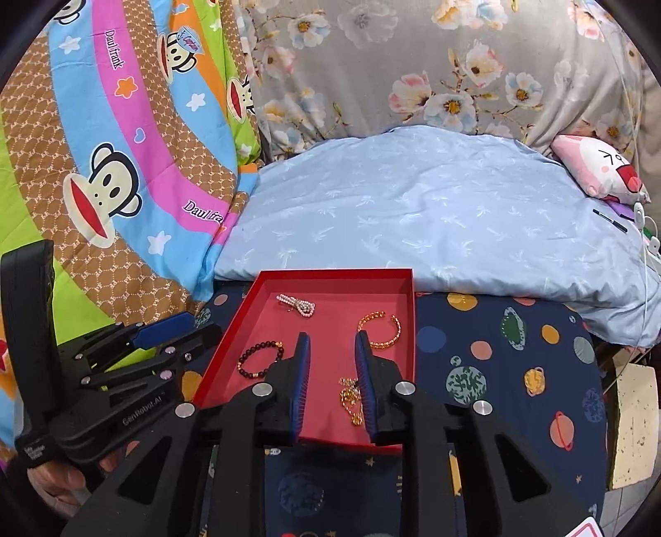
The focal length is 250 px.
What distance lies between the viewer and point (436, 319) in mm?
330

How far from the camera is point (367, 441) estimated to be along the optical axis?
0.228m

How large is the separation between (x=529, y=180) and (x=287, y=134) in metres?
0.984

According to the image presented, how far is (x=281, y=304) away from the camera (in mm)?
407

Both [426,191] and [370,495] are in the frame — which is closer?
[370,495]

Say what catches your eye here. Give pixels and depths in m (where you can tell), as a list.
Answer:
- red tray (407, 314)
- gold bangle (380, 329)
- dark bead bracelet (259, 358)
- gold chain (350, 400)
- pearl clip (298, 305): 0.386 m

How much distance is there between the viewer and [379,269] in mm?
358

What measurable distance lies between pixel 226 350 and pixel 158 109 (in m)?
0.646

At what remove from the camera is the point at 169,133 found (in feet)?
1.641

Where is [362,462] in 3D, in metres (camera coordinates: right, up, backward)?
(0.031, -0.186, -0.208)

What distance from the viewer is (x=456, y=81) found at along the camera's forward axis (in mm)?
653

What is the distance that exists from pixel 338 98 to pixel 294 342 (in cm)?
96.1

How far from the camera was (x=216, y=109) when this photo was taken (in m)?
0.603

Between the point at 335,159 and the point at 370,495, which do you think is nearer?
the point at 370,495

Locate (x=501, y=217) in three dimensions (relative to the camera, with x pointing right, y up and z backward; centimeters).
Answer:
(35.5, 12.7, -43.9)

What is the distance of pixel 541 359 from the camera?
24.0 centimetres

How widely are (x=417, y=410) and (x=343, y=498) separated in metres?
0.209

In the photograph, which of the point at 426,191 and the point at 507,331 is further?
the point at 426,191
